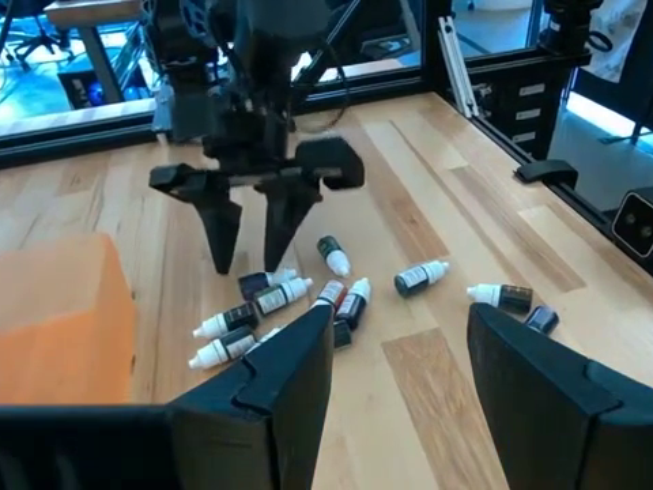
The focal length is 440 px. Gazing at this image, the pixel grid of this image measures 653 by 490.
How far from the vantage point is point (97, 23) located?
1756mm

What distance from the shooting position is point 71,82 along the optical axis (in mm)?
2279

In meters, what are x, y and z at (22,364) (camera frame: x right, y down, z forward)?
(-0.230, 0.091, 0.351)

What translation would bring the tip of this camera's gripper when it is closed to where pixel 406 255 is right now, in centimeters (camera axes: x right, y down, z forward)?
(5.4, -1.1, 28.9)

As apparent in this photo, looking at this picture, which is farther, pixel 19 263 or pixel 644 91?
pixel 644 91

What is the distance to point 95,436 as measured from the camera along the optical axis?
3.6 centimetres

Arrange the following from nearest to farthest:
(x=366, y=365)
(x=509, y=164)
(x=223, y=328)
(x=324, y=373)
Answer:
(x=324, y=373) → (x=366, y=365) → (x=223, y=328) → (x=509, y=164)

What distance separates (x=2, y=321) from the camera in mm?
380

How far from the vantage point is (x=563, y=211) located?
1.370 feet

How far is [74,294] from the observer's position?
0.397 metres

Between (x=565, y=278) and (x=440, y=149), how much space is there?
25.2 cm

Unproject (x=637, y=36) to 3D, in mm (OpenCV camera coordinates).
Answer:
(1661, -1119, 2211)

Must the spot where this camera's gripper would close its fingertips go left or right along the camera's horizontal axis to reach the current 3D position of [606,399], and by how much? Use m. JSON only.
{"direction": "right", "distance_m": 0.019}

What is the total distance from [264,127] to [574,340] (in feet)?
0.931

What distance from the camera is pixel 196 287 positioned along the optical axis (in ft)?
1.300

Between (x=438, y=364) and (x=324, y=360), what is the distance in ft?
0.766

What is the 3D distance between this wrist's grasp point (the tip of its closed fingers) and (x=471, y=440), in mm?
192

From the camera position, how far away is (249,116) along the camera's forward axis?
13.12 inches

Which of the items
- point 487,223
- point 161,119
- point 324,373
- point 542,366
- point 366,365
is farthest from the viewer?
point 161,119

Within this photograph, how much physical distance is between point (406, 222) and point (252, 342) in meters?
0.196

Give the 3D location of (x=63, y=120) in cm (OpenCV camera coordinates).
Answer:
(-40.3, -19.1, 71.1)

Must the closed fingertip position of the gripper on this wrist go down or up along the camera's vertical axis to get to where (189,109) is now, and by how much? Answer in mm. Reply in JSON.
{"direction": "up", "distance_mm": 119}

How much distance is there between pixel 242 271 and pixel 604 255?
0.322 m

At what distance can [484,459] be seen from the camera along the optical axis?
9.78 inches

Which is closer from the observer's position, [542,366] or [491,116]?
[542,366]

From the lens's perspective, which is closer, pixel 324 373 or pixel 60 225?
pixel 324 373

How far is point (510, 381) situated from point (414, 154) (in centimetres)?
48.8
